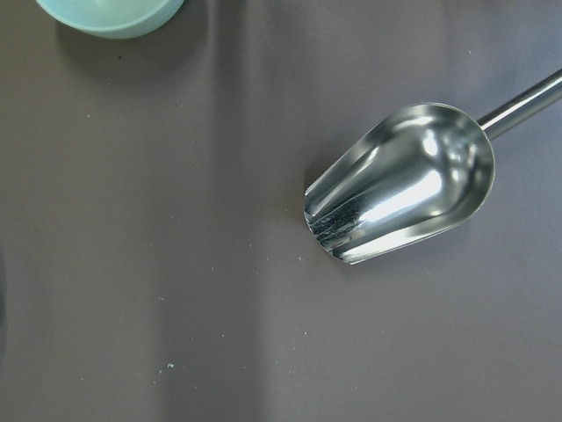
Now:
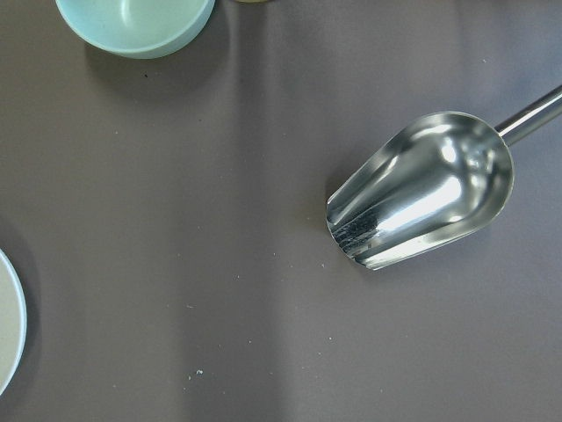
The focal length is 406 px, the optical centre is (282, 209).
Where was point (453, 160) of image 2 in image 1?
[434, 153]
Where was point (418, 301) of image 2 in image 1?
[395, 297]
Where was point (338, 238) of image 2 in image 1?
[316, 231]
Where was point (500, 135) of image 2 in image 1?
[482, 129]
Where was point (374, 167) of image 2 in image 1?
[354, 158]
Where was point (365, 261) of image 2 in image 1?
[343, 255]
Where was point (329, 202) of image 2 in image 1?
[307, 193]
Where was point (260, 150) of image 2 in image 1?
[237, 138]
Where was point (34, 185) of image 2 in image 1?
[0, 169]
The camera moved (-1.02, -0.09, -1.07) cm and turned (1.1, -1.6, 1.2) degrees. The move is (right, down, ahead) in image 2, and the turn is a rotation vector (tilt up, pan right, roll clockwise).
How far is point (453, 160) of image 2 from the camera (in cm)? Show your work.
In image 1: (434, 153)
Lens distortion: small
With the camera's turn undone = (434, 153) rotated by (-1.1, 1.6, -1.2) degrees = (446, 157)
Parallax in x = 446 − 453 = -7 px, too small to triangulate
Depth by eye ≈ 31.7 cm
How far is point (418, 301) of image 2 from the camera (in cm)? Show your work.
In image 1: (395, 297)
Lens distortion: small
With the camera's turn undone = (395, 297) rotated by (-1.1, 1.6, -1.2) degrees = (410, 303)
Parallax in x = 410 − 418 = -8 px, too small to triangulate
Depth by eye ≈ 34.4 cm
